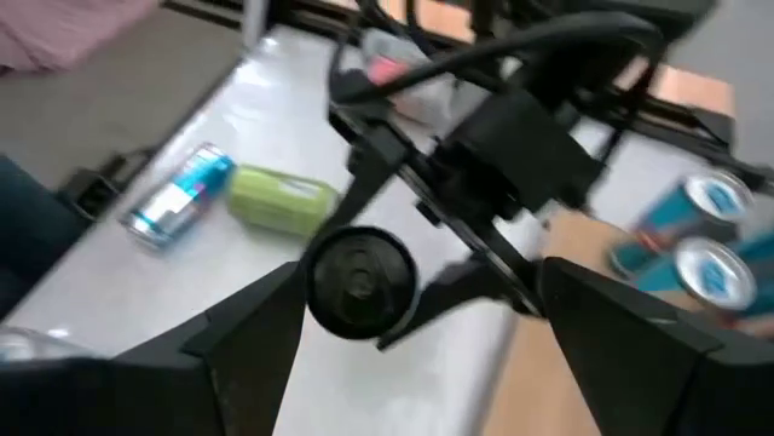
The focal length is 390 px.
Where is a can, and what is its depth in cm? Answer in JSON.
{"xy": [703, 210], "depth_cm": 31.2}
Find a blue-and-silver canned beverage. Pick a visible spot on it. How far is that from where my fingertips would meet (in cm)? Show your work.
Where the fingertips would meet: at (424, 284), depth ~ 10.9 cm
Blue-and-silver canned beverage: at (167, 210), depth ~ 43.8 cm
Forward = object depth - fingertip depth = 43.8 - 10.9 = 32.9 cm
Right of the fingertips ~ -25.7 cm
Down from the fingertips ~ -2.7 cm
Total distance = sqrt(forward**2 + right**2 + down**2) = sqrt(32.9**2 + (-25.7)**2 + (-2.7)**2) = 41.8 cm
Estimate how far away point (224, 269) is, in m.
0.455
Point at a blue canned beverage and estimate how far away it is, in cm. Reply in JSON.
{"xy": [705, 271], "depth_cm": 28.3}
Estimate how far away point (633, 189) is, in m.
0.544
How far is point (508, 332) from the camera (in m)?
0.432
